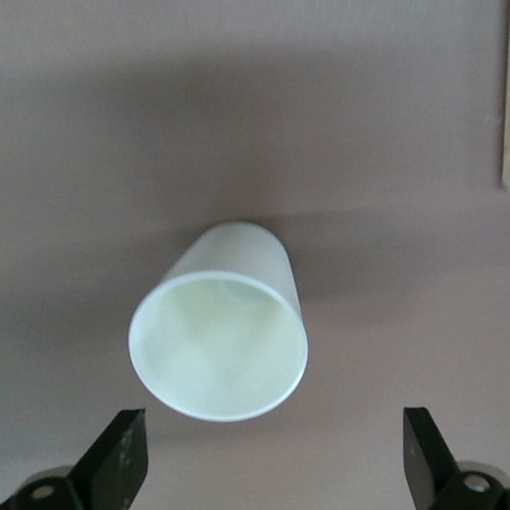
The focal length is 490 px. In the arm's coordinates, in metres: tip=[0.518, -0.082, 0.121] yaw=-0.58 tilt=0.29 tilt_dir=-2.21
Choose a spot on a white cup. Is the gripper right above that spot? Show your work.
White cup: pixel (217, 334)
Where the gripper would land: (287, 262)
Offset right in the picture ≈ -0.037 m
Offset up in the picture ≈ -0.028 m
Picture right, in the arm's axes = (cos(yaw), sin(yaw)) = (cos(-0.58), sin(-0.58)) = (0.836, -0.548)
Picture up, in the arm's axes = (-sin(yaw), cos(yaw)) = (0.548, 0.836)
Move = offset right · picture right + offset up · picture up = -0.037 · (0.836, -0.548) + (-0.028) · (0.548, 0.836) = (-0.046, -0.003) m
Target = tip + move = (0.518, -0.082) + (-0.046, -0.003) = (0.472, -0.085) m
Distance to move = √((-0.046)² + (-0.003)²) = 0.046 m
Lined up (within 0.02 m)? 0.046 ≥ 0.02, so no
